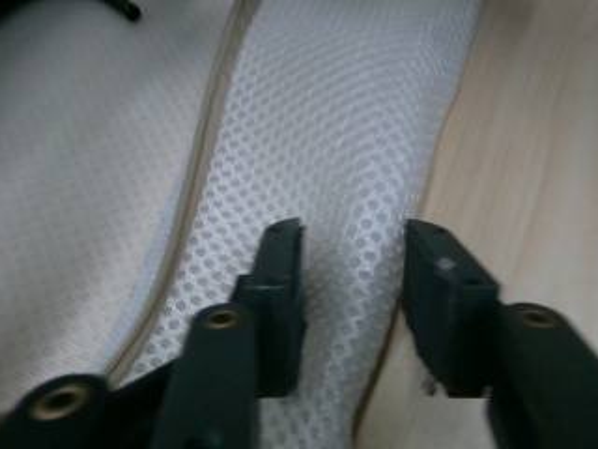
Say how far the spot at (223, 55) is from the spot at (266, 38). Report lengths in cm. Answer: ~1.4 cm
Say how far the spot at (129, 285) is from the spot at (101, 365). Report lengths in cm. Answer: ~1.9 cm
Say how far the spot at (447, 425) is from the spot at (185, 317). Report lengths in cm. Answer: ~6.3 cm
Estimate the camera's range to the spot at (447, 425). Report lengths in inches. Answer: ~3.4 in
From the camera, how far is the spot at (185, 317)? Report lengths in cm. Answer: ~9.3 cm
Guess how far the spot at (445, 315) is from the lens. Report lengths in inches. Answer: ~2.7 in
